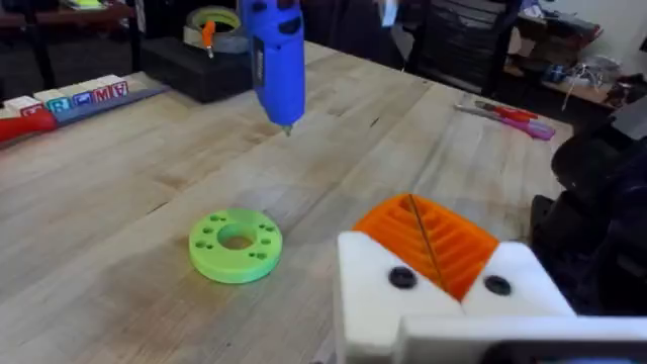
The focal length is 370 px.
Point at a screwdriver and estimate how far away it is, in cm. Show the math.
Location: (275, 58)
Edges: (252, 69), (304, 60)
Apparent size = √((304 - 252)² + (69 - 60)²) = 53 px
True size ≈ 4.4 cm
Distance from the camera = focal length · true size / apparent size = 370 · 4.4 / 53 = 30.7 cm
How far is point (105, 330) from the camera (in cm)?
28.7
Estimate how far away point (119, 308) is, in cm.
30.3
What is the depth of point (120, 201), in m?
0.405
